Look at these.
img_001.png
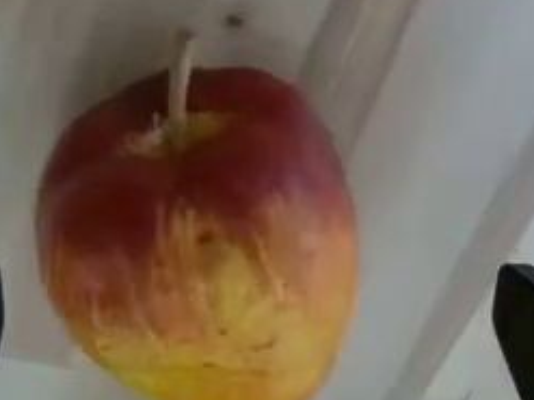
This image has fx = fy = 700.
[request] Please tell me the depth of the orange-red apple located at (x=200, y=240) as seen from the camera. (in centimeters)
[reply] It's roughly 13.9 cm from the lens.
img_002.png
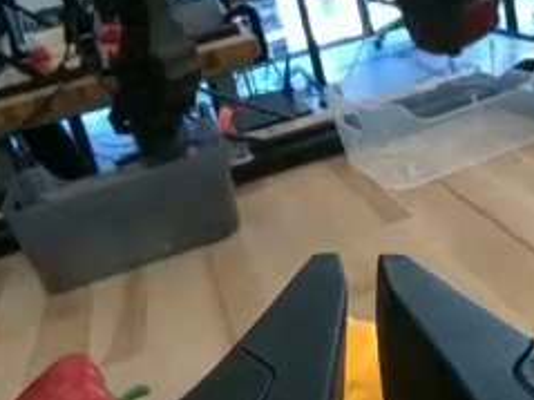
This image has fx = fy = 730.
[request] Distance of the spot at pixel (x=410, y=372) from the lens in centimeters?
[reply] Maybe 8.5 cm.
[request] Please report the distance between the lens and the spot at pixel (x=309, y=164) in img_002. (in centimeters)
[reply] Somewhere near 77.7 cm.
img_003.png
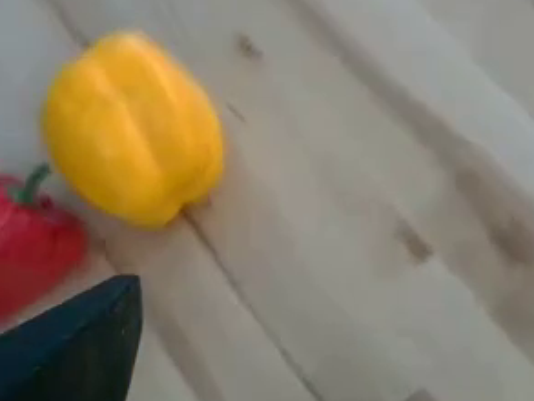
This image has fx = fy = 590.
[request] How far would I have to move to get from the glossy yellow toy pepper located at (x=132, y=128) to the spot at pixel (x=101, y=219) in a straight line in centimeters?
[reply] It's about 8.0 cm.
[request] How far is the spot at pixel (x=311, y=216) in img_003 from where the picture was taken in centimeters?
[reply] Looks like 30.1 cm.
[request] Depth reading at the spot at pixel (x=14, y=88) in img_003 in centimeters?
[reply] It's 35.0 cm away.
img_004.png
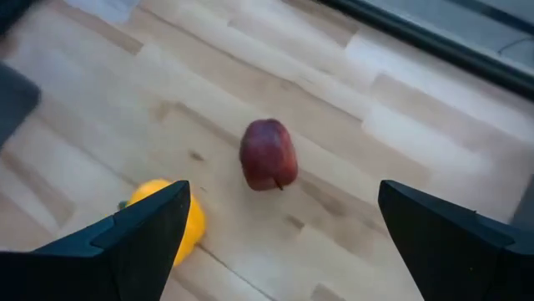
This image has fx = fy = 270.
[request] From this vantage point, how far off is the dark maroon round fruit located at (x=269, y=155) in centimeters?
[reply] Roughly 26.8 cm.
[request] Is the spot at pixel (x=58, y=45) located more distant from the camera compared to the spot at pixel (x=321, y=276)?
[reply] Yes.
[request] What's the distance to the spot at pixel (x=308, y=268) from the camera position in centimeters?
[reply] Its depth is about 29.7 cm.
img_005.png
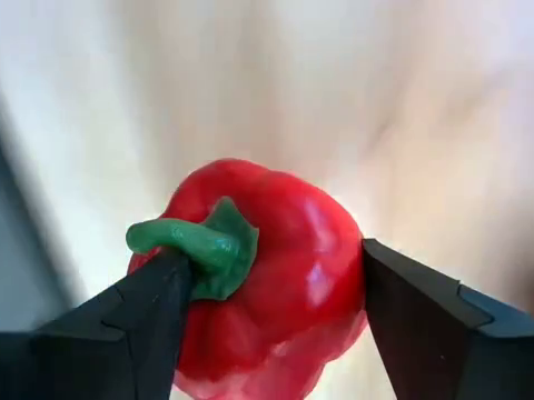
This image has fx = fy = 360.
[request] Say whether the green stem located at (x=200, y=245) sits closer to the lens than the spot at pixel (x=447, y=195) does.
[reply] Yes.
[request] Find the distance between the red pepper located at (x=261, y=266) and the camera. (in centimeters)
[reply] Estimated at 9.0 cm.
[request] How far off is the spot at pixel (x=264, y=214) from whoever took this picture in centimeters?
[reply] Depth: 9.3 cm.
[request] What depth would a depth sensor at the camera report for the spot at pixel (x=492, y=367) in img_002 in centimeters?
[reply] Looks like 7.0 cm.
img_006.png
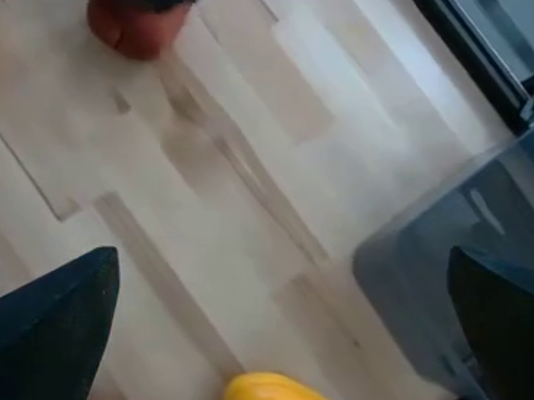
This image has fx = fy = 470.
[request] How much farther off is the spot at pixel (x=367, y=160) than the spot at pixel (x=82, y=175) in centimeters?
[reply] The spot at pixel (x=367, y=160) is farther by 6.2 cm.
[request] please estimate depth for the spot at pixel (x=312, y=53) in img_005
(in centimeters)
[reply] The depth is 15.8 cm.
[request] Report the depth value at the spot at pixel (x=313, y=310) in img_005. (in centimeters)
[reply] About 8.5 cm from the camera.
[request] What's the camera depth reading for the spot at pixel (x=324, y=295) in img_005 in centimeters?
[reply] About 8.6 cm.
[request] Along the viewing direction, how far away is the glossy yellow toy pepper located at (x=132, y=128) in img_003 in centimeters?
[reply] Estimated at 25.4 cm.
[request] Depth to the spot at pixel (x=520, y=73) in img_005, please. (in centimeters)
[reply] 15.8 cm.
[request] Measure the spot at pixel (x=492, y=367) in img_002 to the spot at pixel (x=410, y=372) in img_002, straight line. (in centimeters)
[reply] The distance is about 1.6 cm.
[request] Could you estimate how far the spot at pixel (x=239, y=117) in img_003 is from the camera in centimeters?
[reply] Somewhere near 32.5 cm.
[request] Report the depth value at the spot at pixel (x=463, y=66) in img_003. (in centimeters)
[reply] Depth: 31.7 cm.
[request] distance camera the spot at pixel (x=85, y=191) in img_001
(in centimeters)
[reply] Depth: 14.5 cm.
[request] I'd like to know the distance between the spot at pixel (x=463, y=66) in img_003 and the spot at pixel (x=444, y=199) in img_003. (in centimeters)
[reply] It comes to 7.8 cm.
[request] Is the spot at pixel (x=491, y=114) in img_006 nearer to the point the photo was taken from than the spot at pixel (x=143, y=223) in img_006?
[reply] No.
